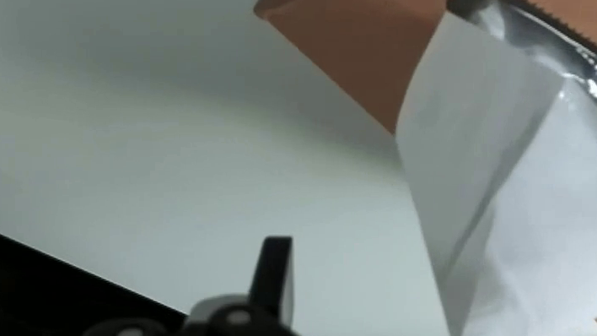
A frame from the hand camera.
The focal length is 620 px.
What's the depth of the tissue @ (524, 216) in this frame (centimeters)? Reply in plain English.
Roughly 17.8 centimetres.

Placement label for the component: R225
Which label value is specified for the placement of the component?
The specified label value is R225.

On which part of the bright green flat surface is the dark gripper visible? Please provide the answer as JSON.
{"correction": "The flat surface is pale grey or white, not bright green.", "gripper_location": "in front of its lower part, at the bottom of the photo"}

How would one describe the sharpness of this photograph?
Somewhat soft and blurry

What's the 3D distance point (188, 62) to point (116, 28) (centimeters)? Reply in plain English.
Somewhere around 4.7 centimetres.

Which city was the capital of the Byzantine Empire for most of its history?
Constantinople

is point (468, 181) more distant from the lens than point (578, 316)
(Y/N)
N.

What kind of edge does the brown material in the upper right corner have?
A serrated, zigzag edge

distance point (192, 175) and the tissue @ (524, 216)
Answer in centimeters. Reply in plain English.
That's roughly 32.5 centimetres.

